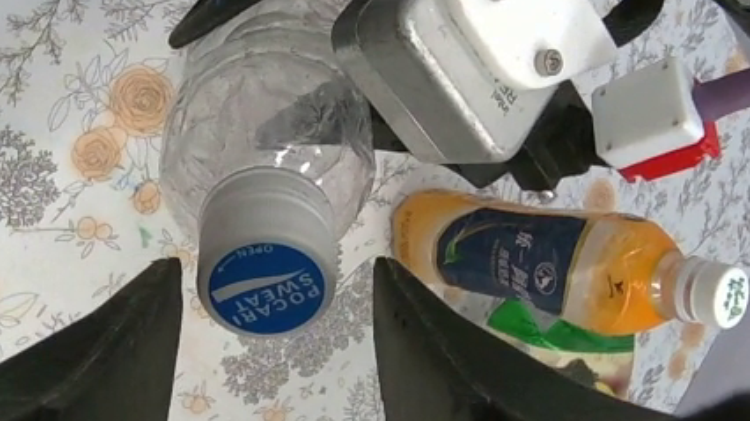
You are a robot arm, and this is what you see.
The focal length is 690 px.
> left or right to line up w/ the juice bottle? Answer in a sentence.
In the photo, the juice bottle is found to the right of the gripper.
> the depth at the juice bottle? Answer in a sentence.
The photo places the juice bottle at a depth of 34.2 cm.
